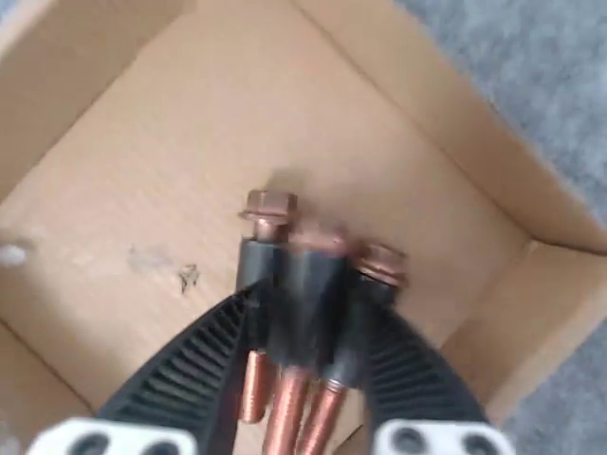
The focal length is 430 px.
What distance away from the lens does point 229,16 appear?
0.151 metres

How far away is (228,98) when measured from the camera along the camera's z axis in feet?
0.487

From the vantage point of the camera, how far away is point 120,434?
71mm

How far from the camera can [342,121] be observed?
0.502ft

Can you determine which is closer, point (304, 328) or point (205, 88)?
point (304, 328)

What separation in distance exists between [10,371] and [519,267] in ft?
0.589

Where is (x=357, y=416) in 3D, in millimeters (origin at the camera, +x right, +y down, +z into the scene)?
(17, 71, 161)

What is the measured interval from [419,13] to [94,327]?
0.538 feet

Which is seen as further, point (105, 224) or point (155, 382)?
point (105, 224)

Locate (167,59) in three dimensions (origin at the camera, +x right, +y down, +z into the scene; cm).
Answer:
(-5.1, -5.9, 15.0)

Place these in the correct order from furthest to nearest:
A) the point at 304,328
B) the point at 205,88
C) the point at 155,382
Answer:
the point at 205,88
the point at 304,328
the point at 155,382

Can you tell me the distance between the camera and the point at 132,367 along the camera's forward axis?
15.0 centimetres

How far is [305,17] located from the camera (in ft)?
0.504

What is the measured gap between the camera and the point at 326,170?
152 mm

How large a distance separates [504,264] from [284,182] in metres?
0.086

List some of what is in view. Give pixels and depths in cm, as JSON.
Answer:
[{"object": "black sleeve", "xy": [305, 280], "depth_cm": 12.2}, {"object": "cardboard box", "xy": [143, 161], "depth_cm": 14.9}]

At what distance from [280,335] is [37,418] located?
0.083 m

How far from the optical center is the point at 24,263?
5.98 inches
